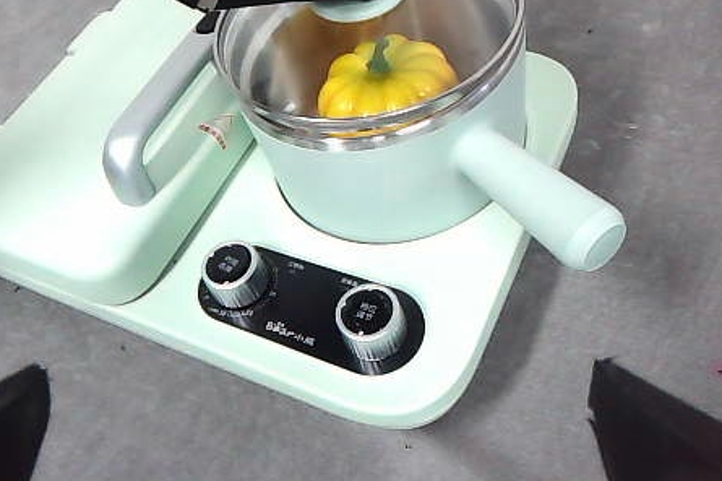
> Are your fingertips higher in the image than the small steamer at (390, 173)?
No
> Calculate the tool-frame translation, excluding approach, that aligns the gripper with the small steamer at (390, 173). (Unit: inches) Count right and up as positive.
(1.4, -1.5)
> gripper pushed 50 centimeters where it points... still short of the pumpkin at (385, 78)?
No
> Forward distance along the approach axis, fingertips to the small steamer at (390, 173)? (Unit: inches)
9.2
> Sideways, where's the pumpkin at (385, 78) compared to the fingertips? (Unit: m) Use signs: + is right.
0.036
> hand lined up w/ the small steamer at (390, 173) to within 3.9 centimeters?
No
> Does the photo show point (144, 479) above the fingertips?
No
